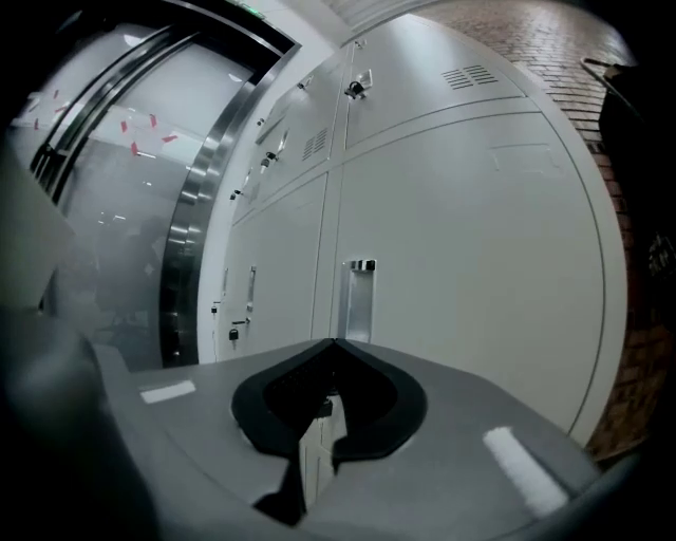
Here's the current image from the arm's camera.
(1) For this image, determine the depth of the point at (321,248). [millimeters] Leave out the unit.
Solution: 209
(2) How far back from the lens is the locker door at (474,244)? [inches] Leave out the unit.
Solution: 4.0
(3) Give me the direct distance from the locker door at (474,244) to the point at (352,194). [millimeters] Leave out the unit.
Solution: 145
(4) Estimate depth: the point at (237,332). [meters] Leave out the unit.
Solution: 0.319
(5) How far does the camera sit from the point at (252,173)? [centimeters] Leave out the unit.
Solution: 52.9
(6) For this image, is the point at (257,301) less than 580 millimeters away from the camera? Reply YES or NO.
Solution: YES
